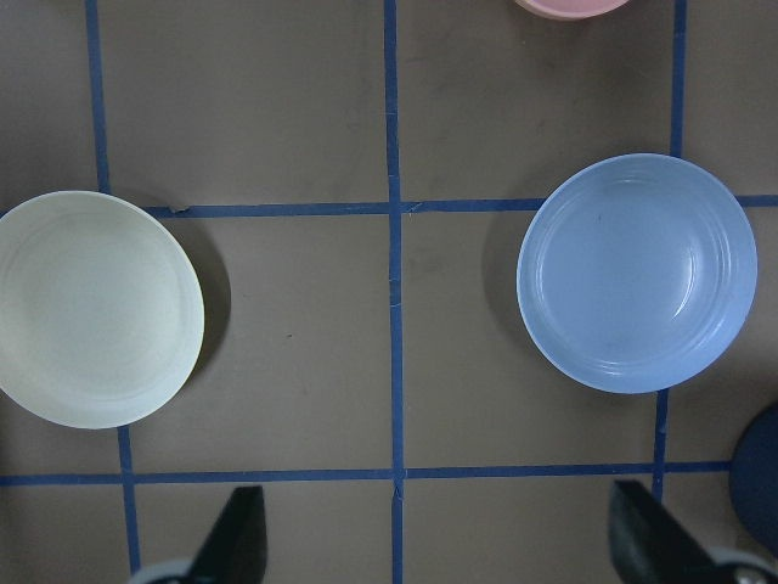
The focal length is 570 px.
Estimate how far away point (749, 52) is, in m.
0.469
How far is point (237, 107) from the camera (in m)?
0.474
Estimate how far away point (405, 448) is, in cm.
51.4
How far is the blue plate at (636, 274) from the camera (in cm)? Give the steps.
True span: about 19.9 cm
Edges: (550, 361), (724, 186)
Span in pixels = sqrt((724 - 550)^2 + (361 - 186)^2) = 247 px
Depth = focal length * true span / span in pixels = 570 * 19.9 / 247 = 45.9 cm
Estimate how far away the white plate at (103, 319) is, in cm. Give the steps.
True span: about 19.9 cm
Edges: (102, 195), (102, 427)
Span in pixels = 427 - 195 = 232 px
Depth = focal length * true span / span in pixels = 570 * 19.9 / 232 = 48.9 cm
